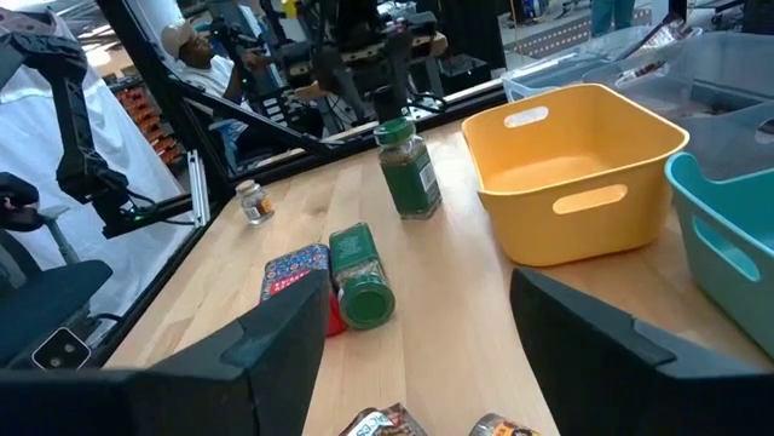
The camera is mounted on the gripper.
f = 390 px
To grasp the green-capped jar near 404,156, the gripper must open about 5.1 cm.
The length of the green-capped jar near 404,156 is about 11.4 cm.
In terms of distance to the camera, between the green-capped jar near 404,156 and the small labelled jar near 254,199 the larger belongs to the small labelled jar.
